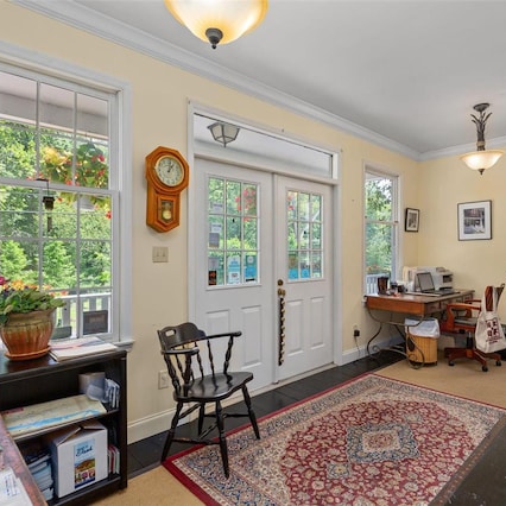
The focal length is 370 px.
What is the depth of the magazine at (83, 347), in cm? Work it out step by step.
Edges: (49, 355), (112, 343)
Real size: about 33.0 cm
Apparent size = sqrt((112 - 49)^2 + (355 - 343)^2) = 64 px
Depth = focal length * real size / apparent size = 370 * 33.0 / 64 = 190.8 cm
